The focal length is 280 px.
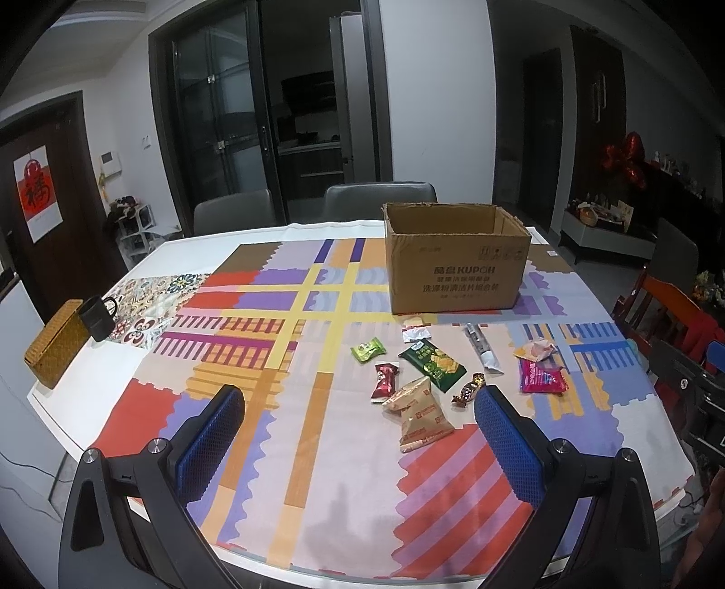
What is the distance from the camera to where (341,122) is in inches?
58.40

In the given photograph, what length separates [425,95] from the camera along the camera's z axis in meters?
1.124

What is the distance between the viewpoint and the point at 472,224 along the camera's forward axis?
512mm

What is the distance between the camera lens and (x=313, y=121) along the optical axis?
3132 millimetres

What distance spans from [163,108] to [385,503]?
7.640 feet

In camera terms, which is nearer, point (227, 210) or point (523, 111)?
point (227, 210)

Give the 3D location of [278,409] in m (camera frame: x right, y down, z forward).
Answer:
(-0.109, 0.137, 0.349)

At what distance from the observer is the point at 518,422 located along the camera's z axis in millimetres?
77

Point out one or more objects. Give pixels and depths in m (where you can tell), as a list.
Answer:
- red sachet [384,382]: 0.352 m
- small green candy [367,350]: 0.409 m
- pink packet [542,379]: 0.316 m
- tan packet [417,415]: 0.293 m
- woven basket [56,342]
- open cardboard box [456,263]: 0.410 m

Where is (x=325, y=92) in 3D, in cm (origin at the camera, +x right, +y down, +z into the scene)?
(-43.6, -276.7, 277.1)

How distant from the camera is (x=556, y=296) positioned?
484 mm

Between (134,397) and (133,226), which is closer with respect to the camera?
(134,397)

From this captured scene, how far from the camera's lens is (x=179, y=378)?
0.396 metres

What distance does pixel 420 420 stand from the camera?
0.954 ft

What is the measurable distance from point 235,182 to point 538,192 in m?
3.150

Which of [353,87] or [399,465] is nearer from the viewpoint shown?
[399,465]

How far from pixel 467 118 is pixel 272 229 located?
119.5 cm

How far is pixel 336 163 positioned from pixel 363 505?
3.594 meters
